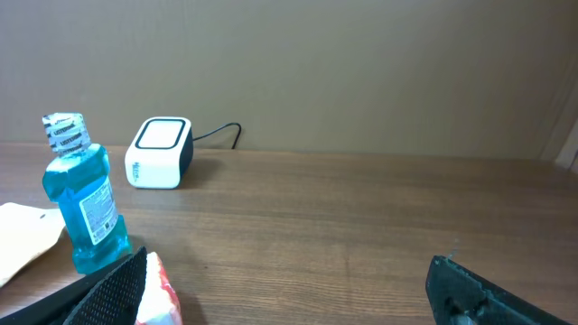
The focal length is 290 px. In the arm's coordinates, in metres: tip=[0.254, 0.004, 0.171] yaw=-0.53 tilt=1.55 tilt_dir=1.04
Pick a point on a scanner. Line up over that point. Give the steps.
Scanner: at (161, 153)
Going straight down, the gripper lands: below the image
Offset right in the image ≈ -0.201 m
Offset up in the image ≈ 0.361 m
Image right, in the arm's axes = (cos(yaw), sin(yaw)) = (cos(-0.53), sin(-0.53)) = (0.863, -0.506)
Image up, in the arm's axes = (-sin(yaw), cos(yaw)) = (0.506, 0.863)
Move = offset right * image right + offset up * image up = -0.201 * (0.863, -0.506) + 0.361 * (0.506, 0.863) = (0.009, 0.413) m
Target = tip + move = (0.254, 0.004) + (0.009, 0.413) = (0.263, 0.417) m
Distance to move = sqrt(0.009^2 + 0.413^2) = 0.413 m
Lined up already (within 0.02 m)? 0.413 >= 0.02, so no
